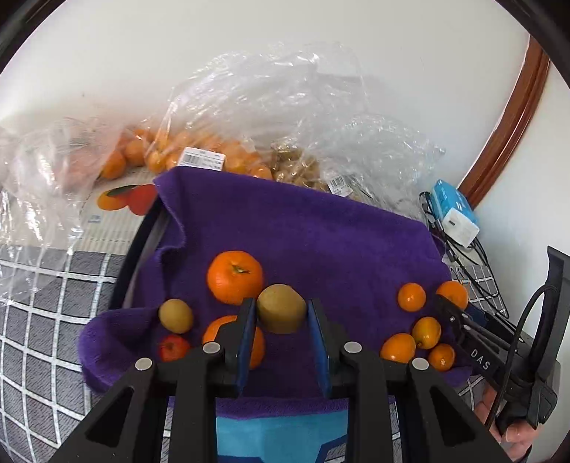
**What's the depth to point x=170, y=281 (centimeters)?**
16.1 centimeters

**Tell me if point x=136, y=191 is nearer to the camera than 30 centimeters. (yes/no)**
yes

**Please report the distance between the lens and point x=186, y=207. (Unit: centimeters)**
20.7 centimeters

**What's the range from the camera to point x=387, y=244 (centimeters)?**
27.5 centimeters

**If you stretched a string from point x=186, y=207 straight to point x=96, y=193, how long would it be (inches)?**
5.4 inches

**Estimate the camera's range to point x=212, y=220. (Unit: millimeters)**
218 millimeters

